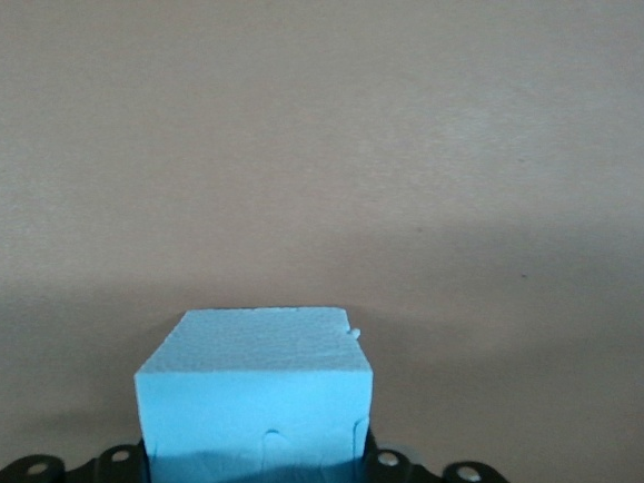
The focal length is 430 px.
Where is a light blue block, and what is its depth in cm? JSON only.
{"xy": [253, 395], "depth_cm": 10.7}
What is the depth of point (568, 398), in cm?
18.0
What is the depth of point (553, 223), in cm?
17.3
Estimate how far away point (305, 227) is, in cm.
16.4
